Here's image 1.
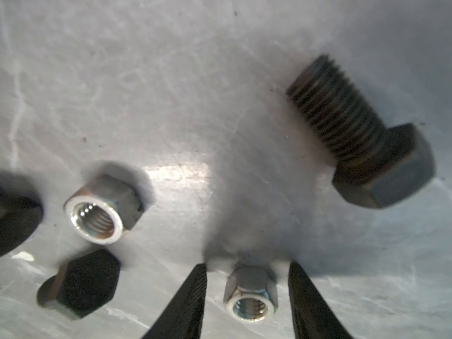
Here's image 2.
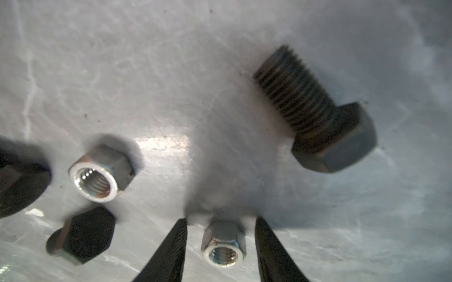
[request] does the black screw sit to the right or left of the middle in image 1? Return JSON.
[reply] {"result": "right"}
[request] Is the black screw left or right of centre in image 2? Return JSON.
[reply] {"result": "right"}
